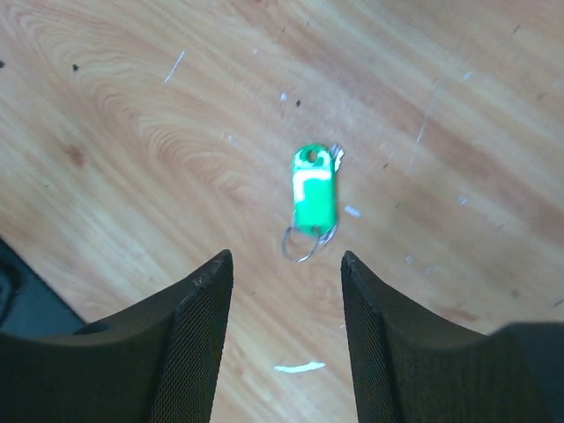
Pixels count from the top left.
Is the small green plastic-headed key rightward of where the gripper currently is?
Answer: Yes
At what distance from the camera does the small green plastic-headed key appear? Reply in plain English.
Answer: The small green plastic-headed key sits about 20.0 centimetres away.
